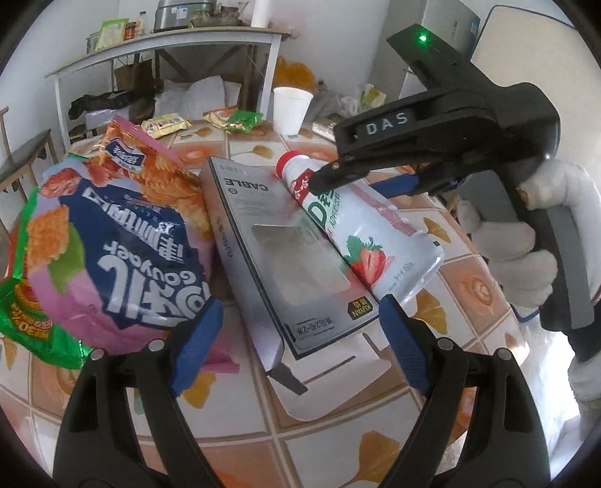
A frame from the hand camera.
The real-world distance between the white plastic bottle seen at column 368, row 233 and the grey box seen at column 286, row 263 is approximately 0.063m.
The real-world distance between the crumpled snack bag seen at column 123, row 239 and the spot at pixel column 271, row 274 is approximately 0.088m.
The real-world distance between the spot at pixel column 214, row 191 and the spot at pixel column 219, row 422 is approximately 0.162m.
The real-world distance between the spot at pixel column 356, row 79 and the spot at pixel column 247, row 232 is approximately 2.241m.
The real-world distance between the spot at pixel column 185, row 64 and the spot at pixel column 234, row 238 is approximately 1.991m.
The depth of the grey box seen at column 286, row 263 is 0.145m.
